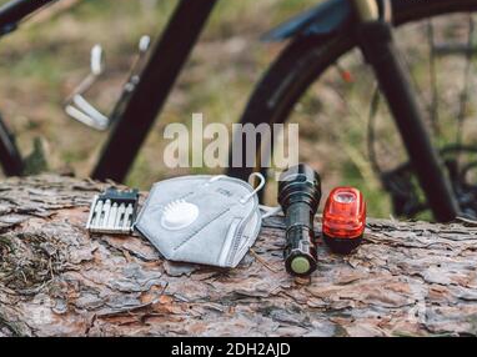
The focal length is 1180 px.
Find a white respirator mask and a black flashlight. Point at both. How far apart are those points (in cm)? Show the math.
White respirator mask: at (201, 219), depth ≈ 135.3 cm
Black flashlight: at (300, 217), depth ≈ 132.9 cm
Gap in the image plane ≈ 11.2 cm
Depth gap = 135.3 − 132.9 = 2.4 cm
Distance = √(gap in the image plane² + depth gap²) = √(11.2² + 2.4²) = 11.5 cm
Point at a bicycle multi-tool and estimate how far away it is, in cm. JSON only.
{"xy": [113, 212], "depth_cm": 140.3}
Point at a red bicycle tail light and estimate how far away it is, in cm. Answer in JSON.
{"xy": [344, 219], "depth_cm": 130.3}
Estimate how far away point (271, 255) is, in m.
1.337
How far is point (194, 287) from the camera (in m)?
1.297
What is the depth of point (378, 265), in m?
1.311
